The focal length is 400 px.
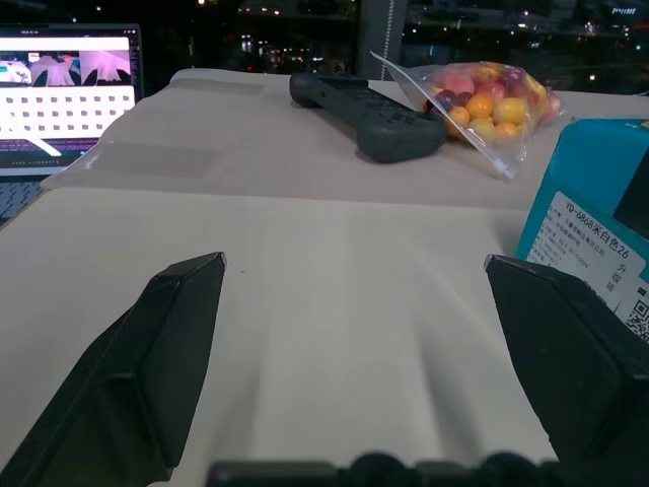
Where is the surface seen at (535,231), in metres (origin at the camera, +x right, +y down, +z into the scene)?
(0.115, -0.008, 0.214)

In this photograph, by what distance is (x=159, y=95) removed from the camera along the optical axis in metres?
0.512

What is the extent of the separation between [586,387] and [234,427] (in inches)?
4.37

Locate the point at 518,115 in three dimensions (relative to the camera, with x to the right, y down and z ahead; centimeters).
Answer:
(17.9, -12.1, 36.4)

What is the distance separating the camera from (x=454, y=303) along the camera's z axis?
194 mm

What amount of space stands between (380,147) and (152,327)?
0.283 m

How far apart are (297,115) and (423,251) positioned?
268mm

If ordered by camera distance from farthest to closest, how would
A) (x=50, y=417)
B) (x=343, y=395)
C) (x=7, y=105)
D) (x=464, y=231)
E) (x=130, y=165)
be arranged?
(x=7, y=105) > (x=130, y=165) > (x=464, y=231) > (x=343, y=395) > (x=50, y=417)

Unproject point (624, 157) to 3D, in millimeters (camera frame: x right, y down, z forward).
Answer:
(123, -36, 160)

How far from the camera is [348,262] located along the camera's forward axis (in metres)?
0.218

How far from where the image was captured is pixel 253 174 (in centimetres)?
30.9

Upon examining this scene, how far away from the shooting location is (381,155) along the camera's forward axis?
0.328 meters

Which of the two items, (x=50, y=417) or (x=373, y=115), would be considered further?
(x=373, y=115)

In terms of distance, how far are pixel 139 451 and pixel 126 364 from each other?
0.017m

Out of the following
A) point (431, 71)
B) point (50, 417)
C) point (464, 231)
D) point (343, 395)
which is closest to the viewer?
point (50, 417)

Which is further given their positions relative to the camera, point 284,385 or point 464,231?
point 464,231

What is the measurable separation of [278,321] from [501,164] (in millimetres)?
235

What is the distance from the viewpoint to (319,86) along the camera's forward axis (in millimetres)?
408

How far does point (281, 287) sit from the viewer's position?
19.8 cm

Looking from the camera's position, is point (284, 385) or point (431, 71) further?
point (431, 71)

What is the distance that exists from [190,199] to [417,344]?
179mm

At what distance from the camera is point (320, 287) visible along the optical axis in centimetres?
20.0

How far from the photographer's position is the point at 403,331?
178mm
